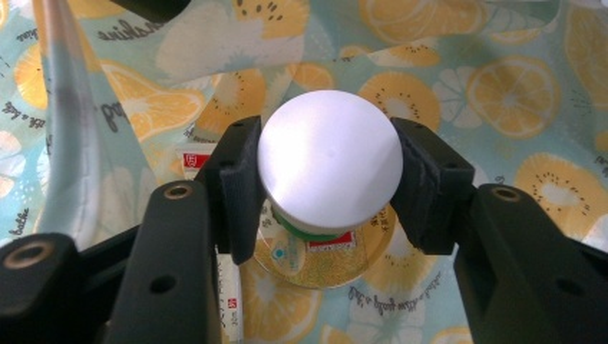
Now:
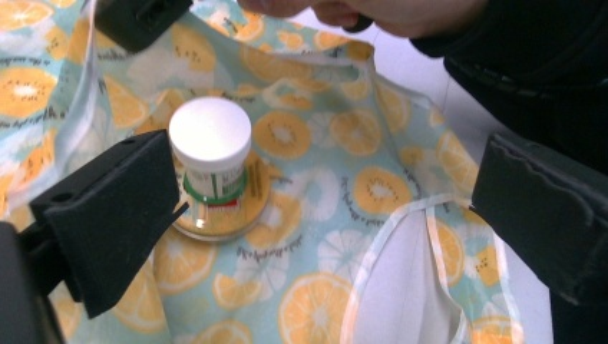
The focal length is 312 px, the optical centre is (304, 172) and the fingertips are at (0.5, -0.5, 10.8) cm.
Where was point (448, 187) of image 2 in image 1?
out of view
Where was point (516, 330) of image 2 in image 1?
out of view
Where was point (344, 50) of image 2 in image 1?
out of view
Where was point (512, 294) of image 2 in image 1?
out of view
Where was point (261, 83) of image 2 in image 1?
[383, 44]
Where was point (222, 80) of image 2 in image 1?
[317, 47]
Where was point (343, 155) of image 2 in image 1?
[493, 138]
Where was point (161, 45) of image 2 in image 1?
[210, 0]
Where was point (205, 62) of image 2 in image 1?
[291, 19]
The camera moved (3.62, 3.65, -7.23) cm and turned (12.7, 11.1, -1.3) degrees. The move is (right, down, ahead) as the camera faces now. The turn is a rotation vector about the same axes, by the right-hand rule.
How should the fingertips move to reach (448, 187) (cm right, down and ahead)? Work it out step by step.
Same point in image 1: out of view, so can't triangulate
Depth by eye ≈ 22.8 cm
Right of the camera = (x - centre x) * depth / focal length = (448 - 304) * 22.8 / 312 = 10.5 cm
Down from the camera = (y - centre y) * depth / focal length = (187 - 172) * 22.8 / 312 = 1.1 cm
Offset = (right, down, depth) - fingertips = (10.5, 1.1, 22.8) - (0.5, -0.5, 10.8) = (10.0, 1.6, 12.0) cm
Between the fingers? no
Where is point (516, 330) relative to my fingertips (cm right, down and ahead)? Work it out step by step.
Same point in image 1: out of view, so can't triangulate
Depth by eye ≈ 20.2 cm
Right of the camera ≈ 13.9 cm
Down from the camera ≈ 10.4 cm
Offset = (right, down, depth) - fingertips = (13.9, 10.4, 20.2) - (0.5, -0.5, 10.8) = (13.4, 10.9, 9.4) cm
Between the fingers? no
